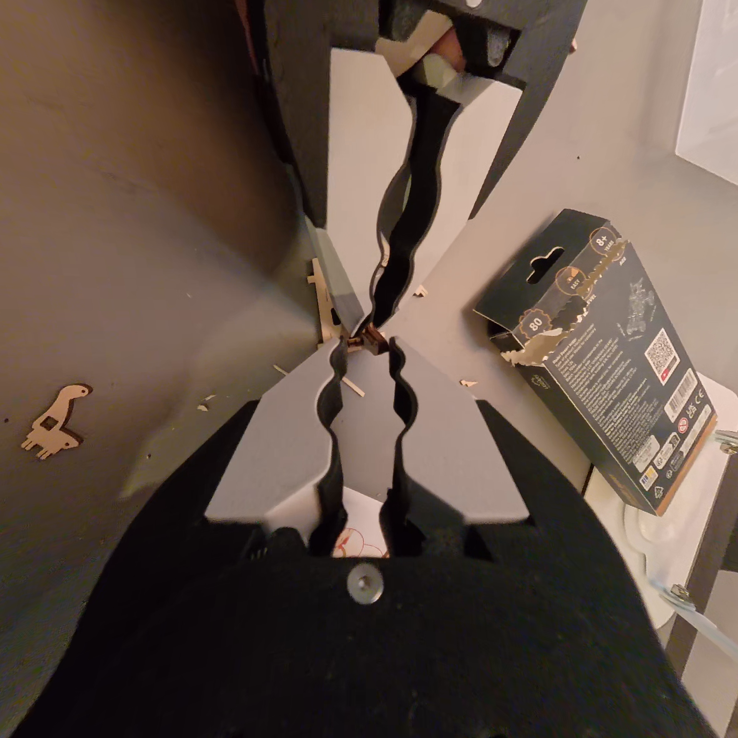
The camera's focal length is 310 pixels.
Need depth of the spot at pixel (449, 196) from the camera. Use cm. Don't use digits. eleven centimetres
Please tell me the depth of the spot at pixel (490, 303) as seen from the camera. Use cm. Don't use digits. eighteen centimetres
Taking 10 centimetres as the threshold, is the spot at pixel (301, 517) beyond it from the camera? no
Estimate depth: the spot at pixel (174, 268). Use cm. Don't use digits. fourteen centimetres
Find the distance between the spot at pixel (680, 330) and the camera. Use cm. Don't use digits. twenty-five centimetres
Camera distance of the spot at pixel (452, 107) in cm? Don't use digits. nine centimetres
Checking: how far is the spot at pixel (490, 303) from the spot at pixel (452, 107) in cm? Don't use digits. eleven centimetres
